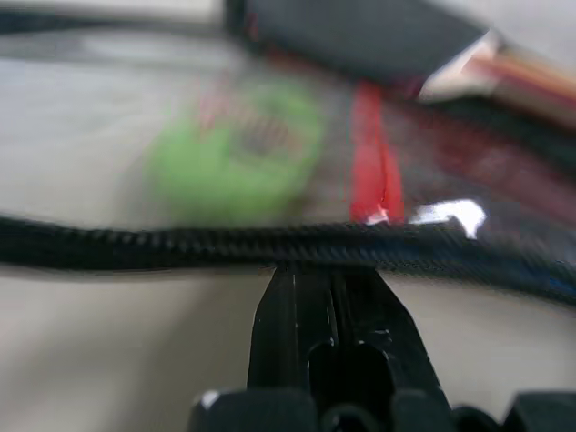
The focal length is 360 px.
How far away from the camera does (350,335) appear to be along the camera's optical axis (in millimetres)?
61

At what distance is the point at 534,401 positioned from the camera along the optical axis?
0.161ft

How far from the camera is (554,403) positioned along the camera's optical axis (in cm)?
4.9

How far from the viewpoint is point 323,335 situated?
6.1 cm

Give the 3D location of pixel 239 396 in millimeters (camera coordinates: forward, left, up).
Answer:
(48, 7, -25)

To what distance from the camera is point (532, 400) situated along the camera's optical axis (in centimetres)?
4.9

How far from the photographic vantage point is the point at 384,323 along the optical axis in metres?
0.063

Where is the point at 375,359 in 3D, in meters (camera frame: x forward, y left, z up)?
(0.059, -0.014, -0.024)

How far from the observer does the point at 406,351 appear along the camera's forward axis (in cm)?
5.9

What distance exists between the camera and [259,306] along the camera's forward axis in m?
0.071

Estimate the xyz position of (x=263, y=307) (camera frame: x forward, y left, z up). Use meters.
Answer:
(0.070, 0.005, -0.018)

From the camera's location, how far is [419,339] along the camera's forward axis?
0.202 ft
